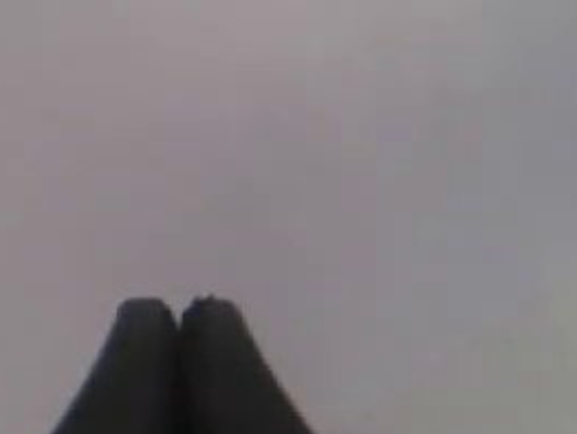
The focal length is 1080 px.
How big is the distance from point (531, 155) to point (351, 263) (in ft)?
0.16

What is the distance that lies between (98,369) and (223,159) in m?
0.09

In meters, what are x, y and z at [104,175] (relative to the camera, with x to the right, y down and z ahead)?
(-0.029, -0.007, 0.172)

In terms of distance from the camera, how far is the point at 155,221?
0.18 m

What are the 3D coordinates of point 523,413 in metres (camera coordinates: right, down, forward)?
(0.043, 0.036, 0.216)

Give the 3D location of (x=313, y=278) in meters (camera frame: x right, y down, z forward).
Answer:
(0.004, 0.011, 0.193)

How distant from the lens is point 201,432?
0.298 feet

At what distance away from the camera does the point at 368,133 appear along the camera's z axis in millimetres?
201

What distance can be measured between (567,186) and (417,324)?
0.05m

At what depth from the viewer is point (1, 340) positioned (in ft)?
0.53

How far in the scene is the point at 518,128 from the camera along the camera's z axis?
0.22m

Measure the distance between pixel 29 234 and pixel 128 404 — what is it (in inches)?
3.04

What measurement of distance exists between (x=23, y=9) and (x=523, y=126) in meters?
0.10

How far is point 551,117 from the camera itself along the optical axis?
8.89 inches

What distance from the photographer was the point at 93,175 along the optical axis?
17.1 cm

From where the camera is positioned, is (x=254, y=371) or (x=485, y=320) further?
(x=485, y=320)

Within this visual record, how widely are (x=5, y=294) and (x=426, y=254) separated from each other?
0.08 metres

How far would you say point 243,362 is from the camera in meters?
0.10

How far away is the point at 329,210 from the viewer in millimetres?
195
